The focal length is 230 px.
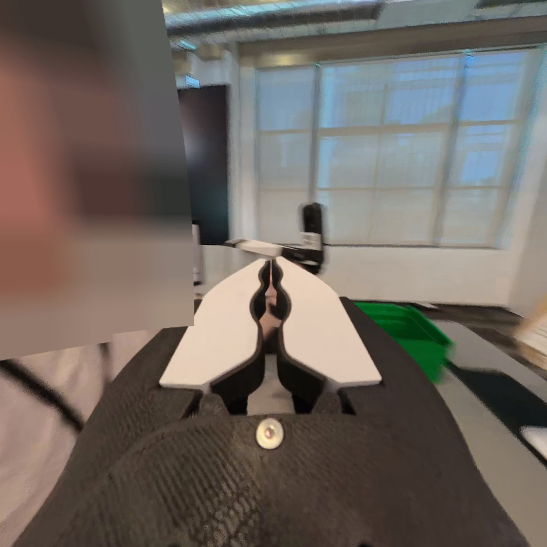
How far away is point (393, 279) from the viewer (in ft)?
9.58

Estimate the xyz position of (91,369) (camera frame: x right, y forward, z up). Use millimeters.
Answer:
(-258, 325, -135)

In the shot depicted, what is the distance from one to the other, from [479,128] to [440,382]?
3.39 metres

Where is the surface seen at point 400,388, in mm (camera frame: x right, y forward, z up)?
(35, 63, -31)

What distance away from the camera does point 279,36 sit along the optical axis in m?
2.09

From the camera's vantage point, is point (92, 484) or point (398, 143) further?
point (398, 143)

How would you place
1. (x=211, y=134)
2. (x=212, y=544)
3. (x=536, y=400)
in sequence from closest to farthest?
(x=212, y=544) < (x=536, y=400) < (x=211, y=134)

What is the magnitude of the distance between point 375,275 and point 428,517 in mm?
3165

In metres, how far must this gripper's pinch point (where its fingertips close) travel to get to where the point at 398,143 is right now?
3.29

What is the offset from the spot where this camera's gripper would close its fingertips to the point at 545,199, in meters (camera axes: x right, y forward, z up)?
(2.890, 2.295, 0.783)

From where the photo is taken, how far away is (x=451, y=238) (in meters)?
2.82

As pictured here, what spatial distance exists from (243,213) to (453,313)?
111.70 inches

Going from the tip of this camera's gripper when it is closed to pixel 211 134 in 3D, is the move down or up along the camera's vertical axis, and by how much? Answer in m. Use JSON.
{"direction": "up", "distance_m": 0.828}

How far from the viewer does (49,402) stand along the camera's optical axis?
27.3cm

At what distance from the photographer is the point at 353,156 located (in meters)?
2.76

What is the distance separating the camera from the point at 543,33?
2.25 m

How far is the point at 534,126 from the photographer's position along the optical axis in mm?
2432

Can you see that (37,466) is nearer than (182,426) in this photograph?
No

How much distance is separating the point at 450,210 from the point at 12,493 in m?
3.61

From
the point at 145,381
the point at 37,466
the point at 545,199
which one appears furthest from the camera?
the point at 545,199

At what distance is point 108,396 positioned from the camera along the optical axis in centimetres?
6.1

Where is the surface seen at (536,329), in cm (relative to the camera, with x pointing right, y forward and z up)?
(41.3, 36.1, -8.8)

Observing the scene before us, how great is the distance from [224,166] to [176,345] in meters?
1.51

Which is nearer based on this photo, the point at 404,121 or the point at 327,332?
the point at 327,332

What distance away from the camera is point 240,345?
76 mm

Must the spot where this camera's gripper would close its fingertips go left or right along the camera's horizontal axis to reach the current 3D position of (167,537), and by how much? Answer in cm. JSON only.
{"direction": "left", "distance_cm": 1.6}

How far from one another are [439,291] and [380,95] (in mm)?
2417
